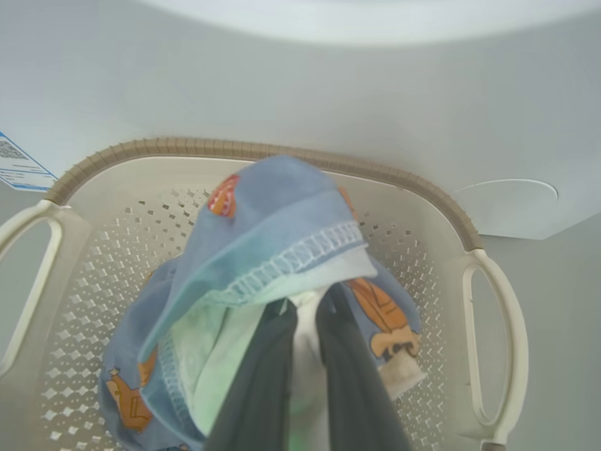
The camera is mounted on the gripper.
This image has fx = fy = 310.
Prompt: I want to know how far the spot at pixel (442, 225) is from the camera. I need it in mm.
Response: Approximately 194 mm.

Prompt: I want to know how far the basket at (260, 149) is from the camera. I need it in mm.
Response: Approximately 207 mm.

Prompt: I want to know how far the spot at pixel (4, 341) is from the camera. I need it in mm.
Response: Approximately 274 mm.

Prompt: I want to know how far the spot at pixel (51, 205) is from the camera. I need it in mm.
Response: Approximately 193 mm.

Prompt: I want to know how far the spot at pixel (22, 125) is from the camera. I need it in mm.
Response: Approximately 204 mm.

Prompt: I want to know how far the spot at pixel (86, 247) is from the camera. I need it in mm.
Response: Approximately 224 mm.

